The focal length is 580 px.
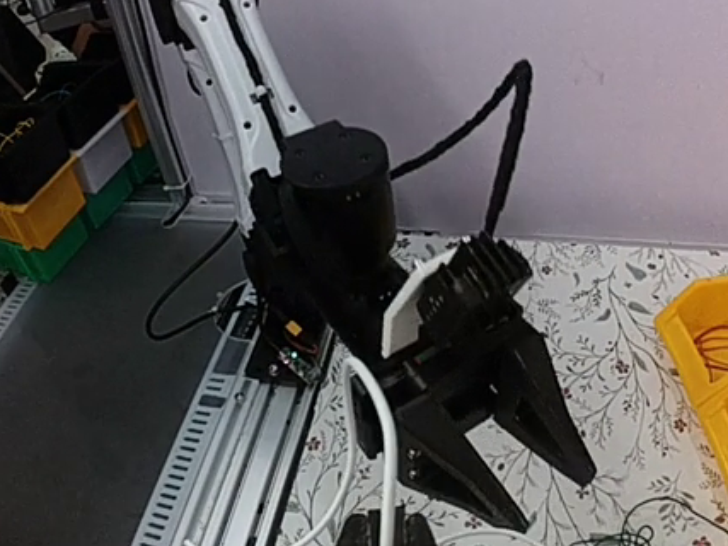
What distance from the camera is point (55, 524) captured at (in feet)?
1.636

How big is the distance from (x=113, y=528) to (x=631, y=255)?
0.668 meters

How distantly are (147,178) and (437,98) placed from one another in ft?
1.691

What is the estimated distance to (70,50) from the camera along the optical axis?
800mm

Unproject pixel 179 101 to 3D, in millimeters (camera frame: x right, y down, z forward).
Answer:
(-258, -236, 761)

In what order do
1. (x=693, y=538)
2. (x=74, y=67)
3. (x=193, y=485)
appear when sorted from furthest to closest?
(x=74, y=67) > (x=193, y=485) > (x=693, y=538)

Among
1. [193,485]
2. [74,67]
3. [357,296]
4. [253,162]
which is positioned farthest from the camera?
[74,67]

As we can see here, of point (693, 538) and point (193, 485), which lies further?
point (193, 485)

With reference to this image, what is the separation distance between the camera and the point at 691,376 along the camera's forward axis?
50.7 centimetres

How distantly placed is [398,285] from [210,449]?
33.6 centimetres

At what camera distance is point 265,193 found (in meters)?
0.371

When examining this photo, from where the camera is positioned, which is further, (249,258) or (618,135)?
(618,135)

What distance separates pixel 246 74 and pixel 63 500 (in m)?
0.460

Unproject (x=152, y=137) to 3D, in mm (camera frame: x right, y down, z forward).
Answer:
(-308, -194, 792)

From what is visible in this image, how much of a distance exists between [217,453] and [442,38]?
0.514m

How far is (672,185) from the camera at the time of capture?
0.690 meters

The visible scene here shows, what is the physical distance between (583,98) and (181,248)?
1.859ft

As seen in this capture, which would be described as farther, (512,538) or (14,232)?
(14,232)

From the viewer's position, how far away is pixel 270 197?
1.208 feet

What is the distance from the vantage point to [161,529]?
0.494 metres

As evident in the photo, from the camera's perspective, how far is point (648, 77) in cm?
59.9

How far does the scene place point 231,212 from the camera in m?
0.835

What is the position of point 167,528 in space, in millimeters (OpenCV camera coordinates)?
(-185, 242, 496)
